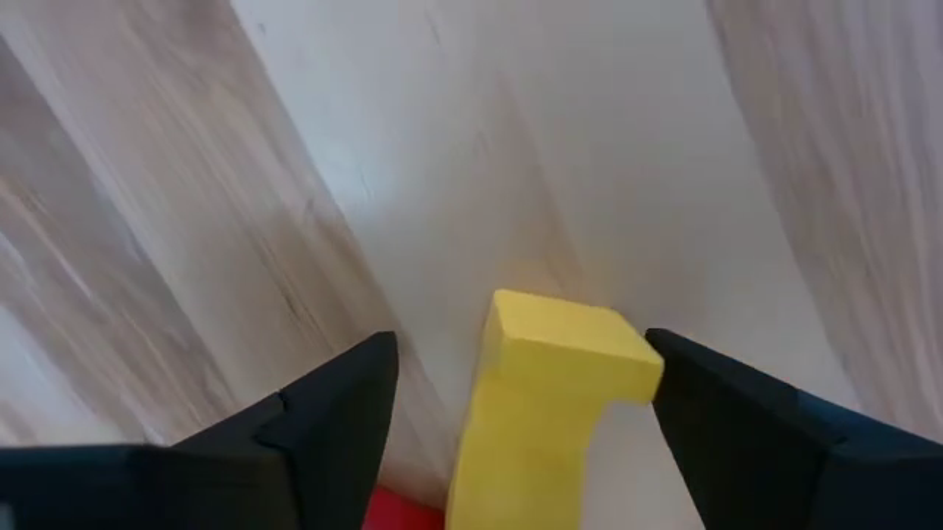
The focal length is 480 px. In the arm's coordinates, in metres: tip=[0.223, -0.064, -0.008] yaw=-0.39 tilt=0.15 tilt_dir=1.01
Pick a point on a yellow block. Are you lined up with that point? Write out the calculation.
Yellow block: pixel (545, 398)
Spot straight below the gripper: (520, 353)
Offset right in the image: about 0.001 m
Offset up in the image: about 0.002 m
Image right, in the arm's axes = (cos(yaw), sin(yaw)) = (cos(-0.39), sin(-0.39)) = (0.925, -0.380)
Image up, in the arm's axes = (-sin(yaw), cos(yaw)) = (0.380, 0.925)
Move = offset right * image right + offset up * image up = 0.001 * (0.925, -0.380) + 0.002 * (0.380, 0.925) = (0.002, 0.001) m
New position = tip + move = (0.223, -0.064) + (0.002, 0.001) = (0.225, -0.063) m
Length of the move = sqrt(0.002^2 + 0.001^2) = 0.002 m
Lined up (within 0.02 m)? 0.002 < 0.02, so yes
